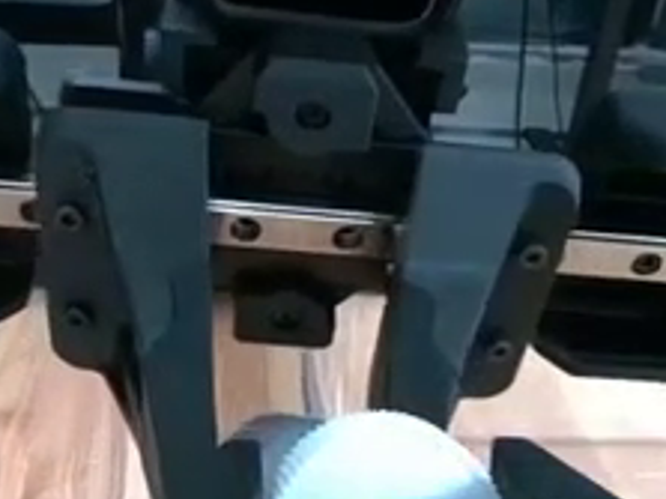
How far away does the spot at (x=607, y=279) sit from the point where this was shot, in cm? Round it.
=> 19 cm
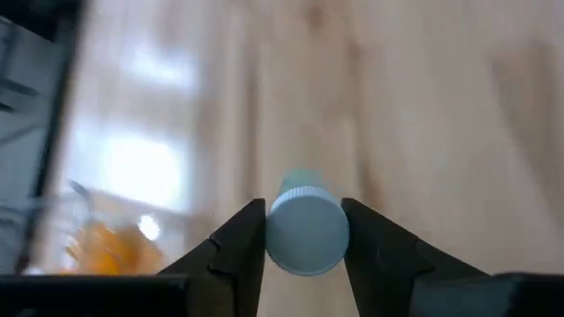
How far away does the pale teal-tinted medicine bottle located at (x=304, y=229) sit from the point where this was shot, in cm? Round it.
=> 9 cm
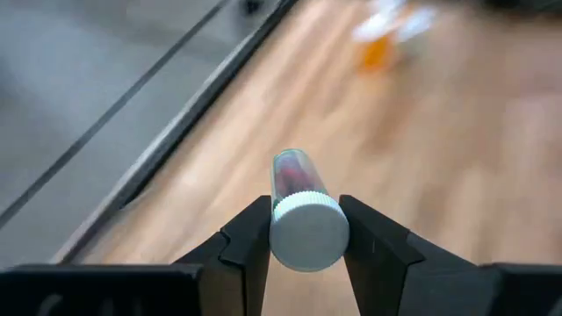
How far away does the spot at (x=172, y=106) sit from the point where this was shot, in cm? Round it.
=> 170 cm
